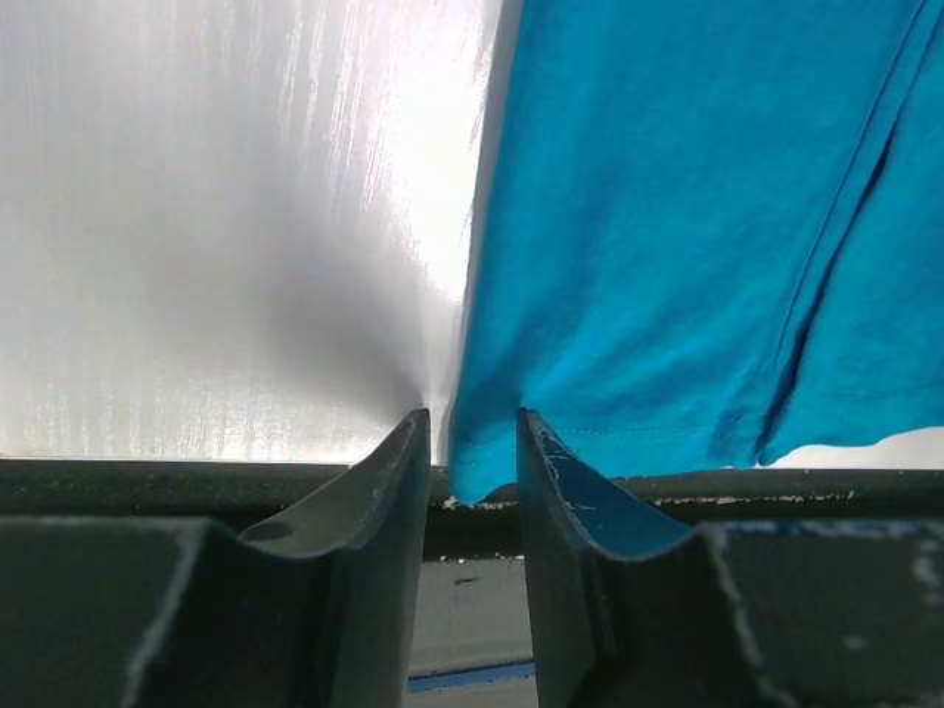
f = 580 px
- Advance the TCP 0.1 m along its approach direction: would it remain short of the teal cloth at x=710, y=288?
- No.
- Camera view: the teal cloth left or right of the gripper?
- Right for the teal cloth.
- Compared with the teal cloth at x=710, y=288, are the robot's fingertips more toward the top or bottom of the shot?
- The robot's fingertips are closer to the bottom edge than the teal cloth at x=710, y=288.
